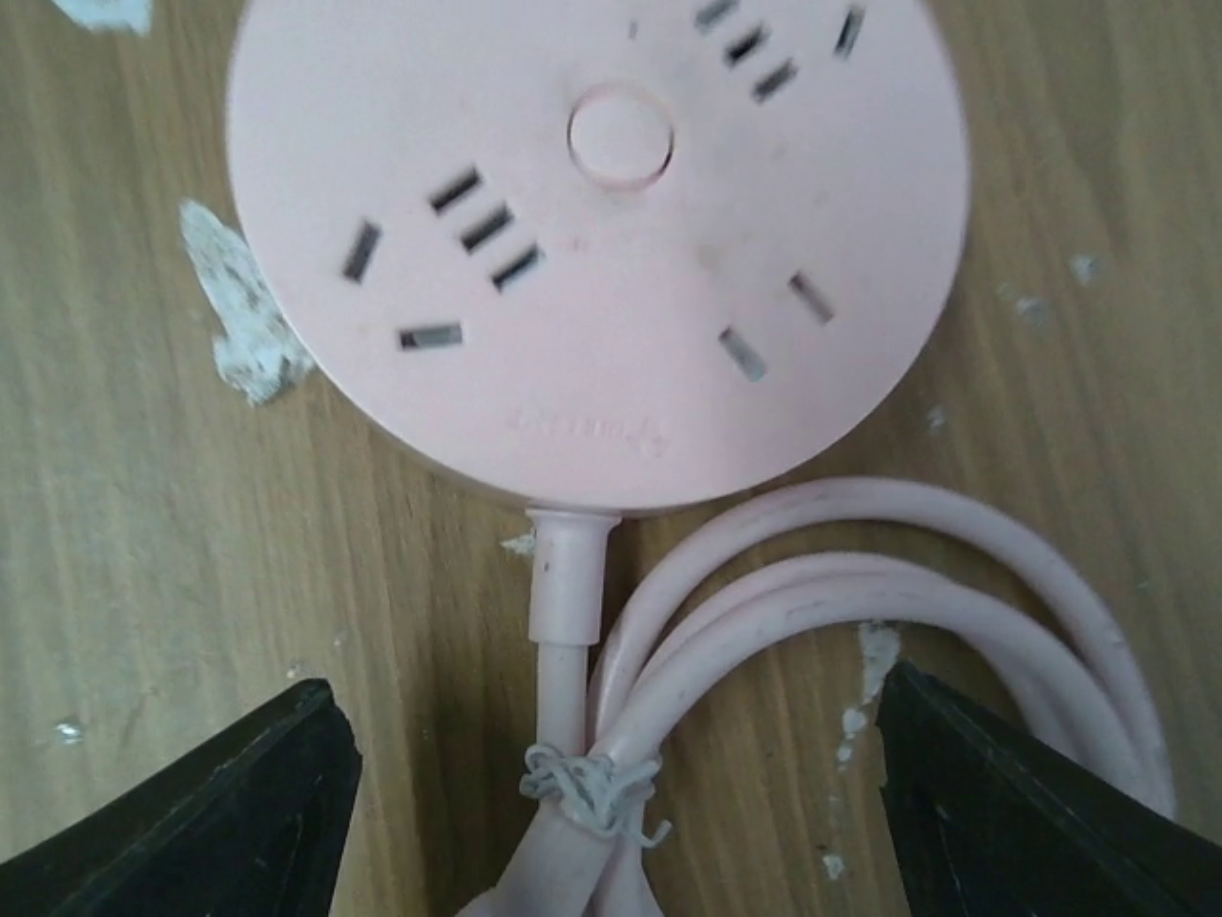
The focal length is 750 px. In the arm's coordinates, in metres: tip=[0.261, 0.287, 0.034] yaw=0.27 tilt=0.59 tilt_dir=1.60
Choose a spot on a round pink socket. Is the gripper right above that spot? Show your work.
Round pink socket: at (617, 249)
Where the gripper would land: (611, 708)
Error right in the picture ≈ 0.000 m
Error up in the picture ≈ 0.060 m
Picture right, in the arm's axes = (cos(yaw), sin(yaw)) = (cos(0.27), sin(0.27)) = (0.964, 0.267)
Picture up, in the arm's axes = (-sin(yaw), cos(yaw)) = (-0.267, 0.964)
Move = error right · picture right + error up · picture up = 0.000 · (0.964, 0.267) + 0.060 · (-0.267, 0.964) = (-0.016, 0.058) m
New position = tip + move = (0.261, 0.287) + (-0.016, 0.058) = (0.245, 0.345) m
Length of the move = √((-0.016)² + 0.058²) = 0.060 m
Lined up (within 0.02 m)? 0.060 ≥ 0.02, so no
